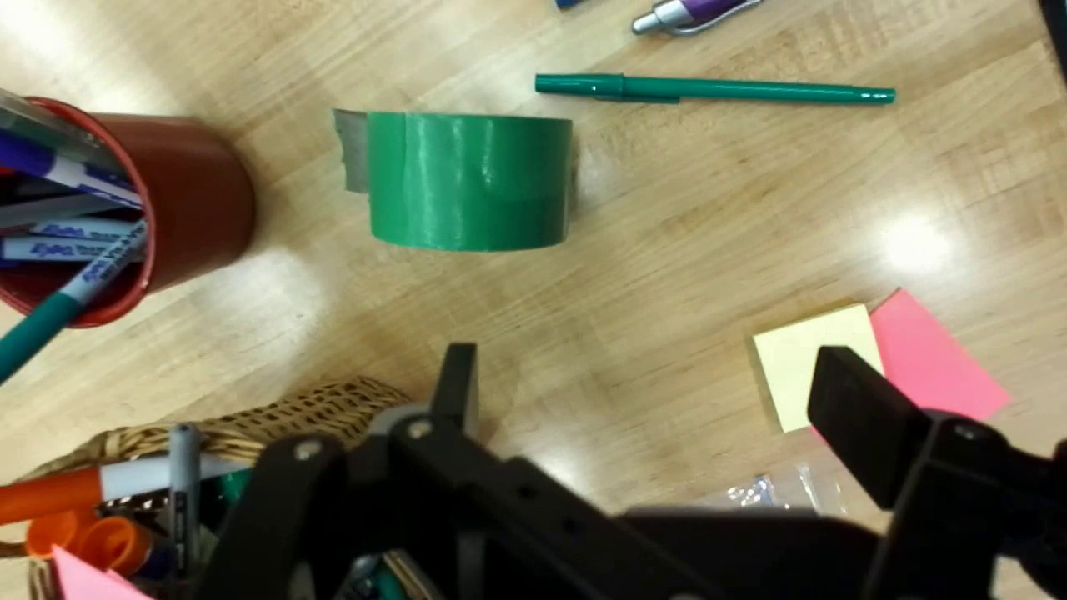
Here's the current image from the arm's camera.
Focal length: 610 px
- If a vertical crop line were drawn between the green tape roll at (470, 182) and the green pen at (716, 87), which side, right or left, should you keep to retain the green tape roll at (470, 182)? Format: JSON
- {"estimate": "left"}
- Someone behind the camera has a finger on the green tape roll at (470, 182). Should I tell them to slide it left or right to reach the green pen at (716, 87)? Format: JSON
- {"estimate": "right"}
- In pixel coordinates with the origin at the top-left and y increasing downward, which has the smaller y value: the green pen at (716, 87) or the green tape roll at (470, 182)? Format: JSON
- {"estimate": "the green pen"}
